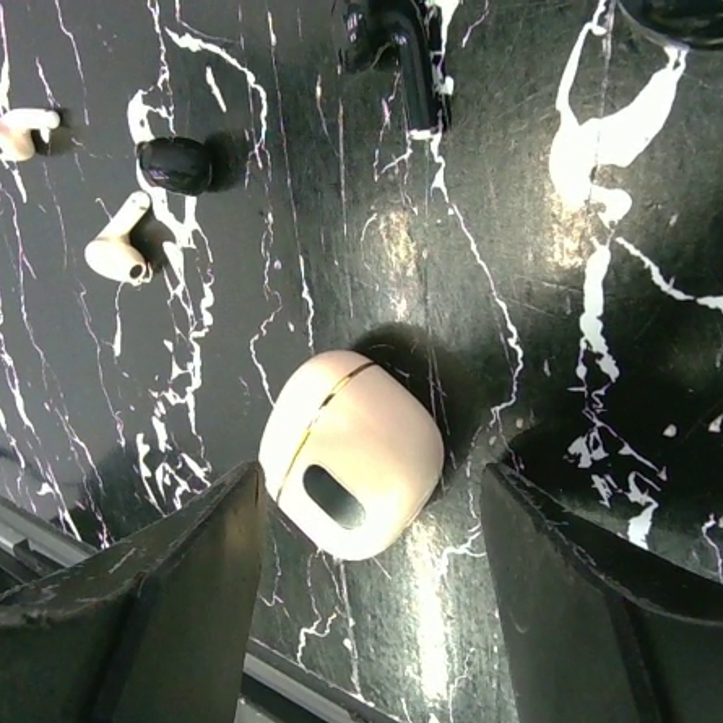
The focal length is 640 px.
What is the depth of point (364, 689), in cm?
22.1
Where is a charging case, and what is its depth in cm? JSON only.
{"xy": [350, 454], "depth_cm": 14.5}
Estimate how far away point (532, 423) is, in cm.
14.0
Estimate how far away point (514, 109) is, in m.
0.117
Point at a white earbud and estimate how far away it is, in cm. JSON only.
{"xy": [4, 138], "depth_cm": 20.7}
